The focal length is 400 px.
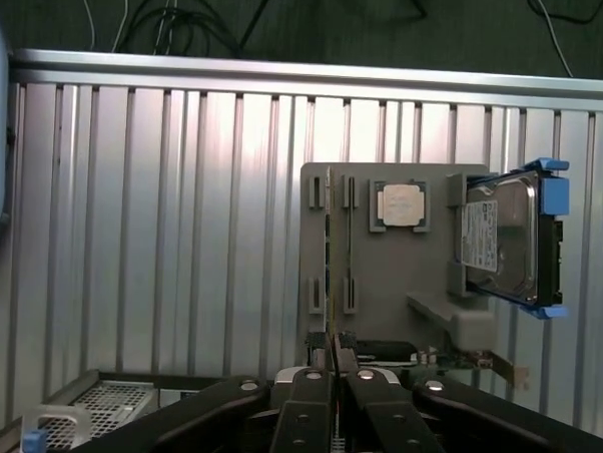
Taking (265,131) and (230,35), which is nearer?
(265,131)

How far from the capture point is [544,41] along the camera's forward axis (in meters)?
1.301

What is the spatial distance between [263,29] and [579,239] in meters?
1.160

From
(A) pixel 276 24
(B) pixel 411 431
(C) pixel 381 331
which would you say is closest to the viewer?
(B) pixel 411 431

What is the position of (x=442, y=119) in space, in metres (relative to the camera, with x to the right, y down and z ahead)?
(0.157, -0.119, 0.437)

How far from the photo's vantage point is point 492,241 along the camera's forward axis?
0.338 m

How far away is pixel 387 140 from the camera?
437 millimetres

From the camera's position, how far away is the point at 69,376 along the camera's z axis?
0.434 m

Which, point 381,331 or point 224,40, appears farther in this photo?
point 224,40

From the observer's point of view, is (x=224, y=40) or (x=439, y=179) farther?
(x=224, y=40)

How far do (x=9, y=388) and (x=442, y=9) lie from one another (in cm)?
147.4

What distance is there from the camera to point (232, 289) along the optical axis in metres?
0.434

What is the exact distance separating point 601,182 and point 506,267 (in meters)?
0.228

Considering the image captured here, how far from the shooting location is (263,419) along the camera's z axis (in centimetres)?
9.7

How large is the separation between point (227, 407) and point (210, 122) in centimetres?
38.9

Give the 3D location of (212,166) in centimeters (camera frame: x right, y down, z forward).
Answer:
(-9.8, -6.6, 43.7)

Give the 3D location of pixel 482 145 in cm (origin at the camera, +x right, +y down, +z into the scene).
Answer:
(20.3, -9.0, 43.7)

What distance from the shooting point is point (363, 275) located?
0.426 metres

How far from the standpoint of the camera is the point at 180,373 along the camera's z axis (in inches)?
17.01

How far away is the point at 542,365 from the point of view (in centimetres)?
43.7

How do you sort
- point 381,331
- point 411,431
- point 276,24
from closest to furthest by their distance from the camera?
point 411,431, point 381,331, point 276,24

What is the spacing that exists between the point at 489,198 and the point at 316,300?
7.66 inches

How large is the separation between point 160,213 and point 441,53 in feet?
3.899
